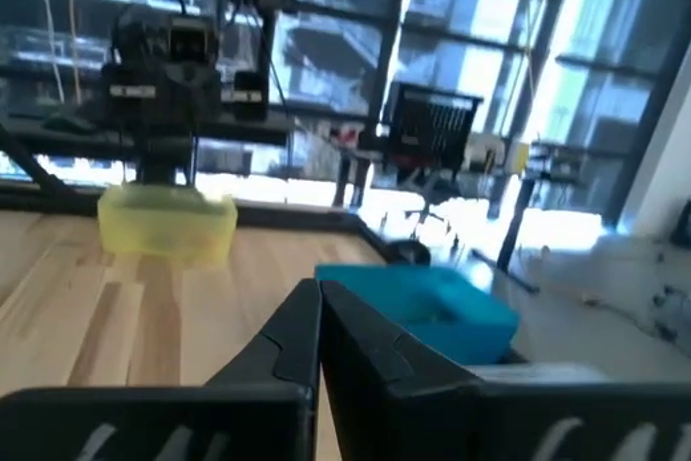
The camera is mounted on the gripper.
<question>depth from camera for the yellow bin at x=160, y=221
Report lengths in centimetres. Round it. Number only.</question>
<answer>57</answer>
